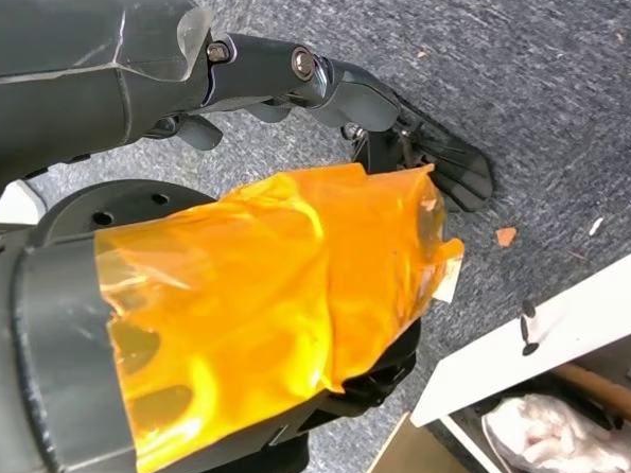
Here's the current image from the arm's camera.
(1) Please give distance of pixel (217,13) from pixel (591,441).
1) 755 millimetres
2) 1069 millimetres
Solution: 1
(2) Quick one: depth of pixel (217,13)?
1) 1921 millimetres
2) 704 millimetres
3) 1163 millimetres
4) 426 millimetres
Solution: 2
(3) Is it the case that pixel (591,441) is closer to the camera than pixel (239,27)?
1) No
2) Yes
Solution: 2
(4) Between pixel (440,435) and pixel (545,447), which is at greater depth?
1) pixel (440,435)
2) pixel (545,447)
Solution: 1
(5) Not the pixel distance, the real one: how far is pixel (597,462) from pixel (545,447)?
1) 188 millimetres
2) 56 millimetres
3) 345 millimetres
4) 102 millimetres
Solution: 2
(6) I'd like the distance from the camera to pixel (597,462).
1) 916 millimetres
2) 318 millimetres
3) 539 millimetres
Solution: 3
